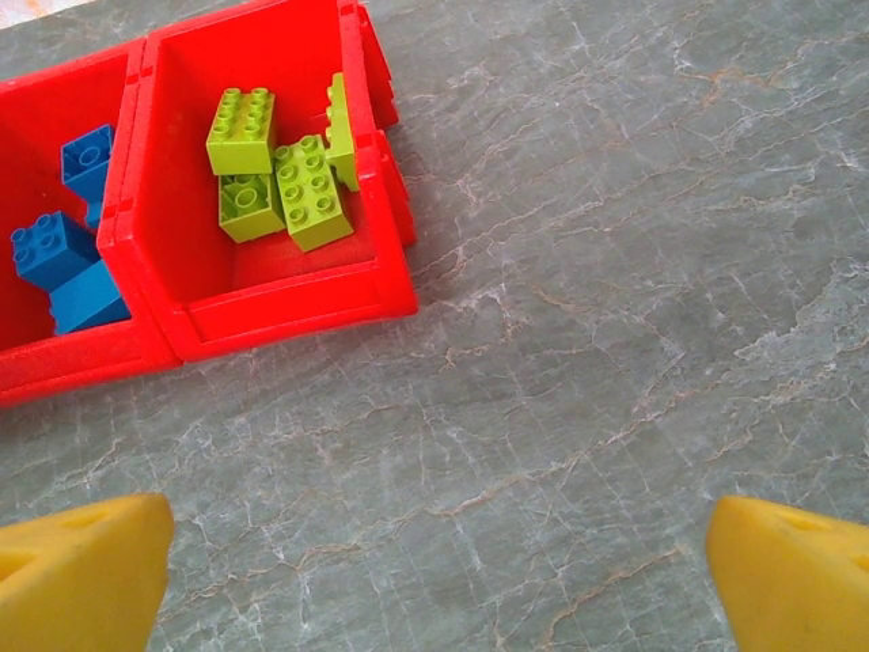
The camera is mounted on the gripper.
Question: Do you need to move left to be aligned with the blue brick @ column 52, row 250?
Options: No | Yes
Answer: Yes

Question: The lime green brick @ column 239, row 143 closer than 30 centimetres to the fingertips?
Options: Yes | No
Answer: Yes

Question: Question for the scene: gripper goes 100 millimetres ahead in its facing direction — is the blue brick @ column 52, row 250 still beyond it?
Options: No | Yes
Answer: Yes

